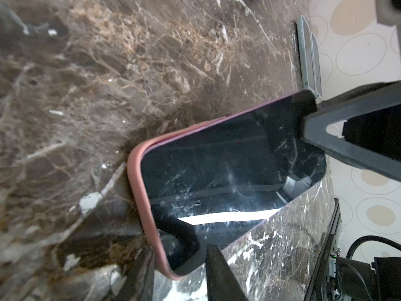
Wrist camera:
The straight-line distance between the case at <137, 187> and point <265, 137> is 3.6 inches.
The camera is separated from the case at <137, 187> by 3.4 inches.
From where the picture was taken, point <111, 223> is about 3.2 inches away.
